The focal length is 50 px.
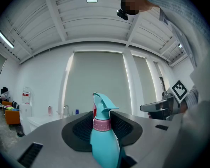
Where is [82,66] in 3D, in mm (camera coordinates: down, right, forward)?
(-454, -571, 1285)

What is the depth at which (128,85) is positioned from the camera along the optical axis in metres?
1.28

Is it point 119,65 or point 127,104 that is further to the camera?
point 119,65

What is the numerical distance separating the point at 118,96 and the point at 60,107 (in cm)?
125.4

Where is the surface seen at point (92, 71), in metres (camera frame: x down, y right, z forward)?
(-0.316, -0.308, 1.274)

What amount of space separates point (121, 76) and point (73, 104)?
1.30 metres

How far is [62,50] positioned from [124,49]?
1954mm

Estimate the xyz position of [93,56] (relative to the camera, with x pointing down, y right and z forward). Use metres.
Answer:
(-0.792, -0.327, 1.428)

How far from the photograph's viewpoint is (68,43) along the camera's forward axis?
116.6cm

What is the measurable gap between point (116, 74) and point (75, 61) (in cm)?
116.5

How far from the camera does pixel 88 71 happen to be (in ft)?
4.12

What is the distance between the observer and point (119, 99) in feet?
3.77

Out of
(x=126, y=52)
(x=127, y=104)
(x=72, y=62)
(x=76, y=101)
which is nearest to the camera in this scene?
(x=76, y=101)

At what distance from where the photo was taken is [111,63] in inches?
56.12

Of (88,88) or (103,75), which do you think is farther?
(103,75)

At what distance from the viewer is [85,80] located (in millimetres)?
1177

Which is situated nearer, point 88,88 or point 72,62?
point 88,88

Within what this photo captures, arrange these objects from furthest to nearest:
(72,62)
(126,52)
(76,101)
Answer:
(126,52)
(72,62)
(76,101)

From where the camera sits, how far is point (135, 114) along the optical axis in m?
0.97

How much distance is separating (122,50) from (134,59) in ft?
1.58

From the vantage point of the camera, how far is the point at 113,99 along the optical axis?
3.704ft

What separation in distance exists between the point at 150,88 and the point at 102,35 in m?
2.11

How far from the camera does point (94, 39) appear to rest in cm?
123.3
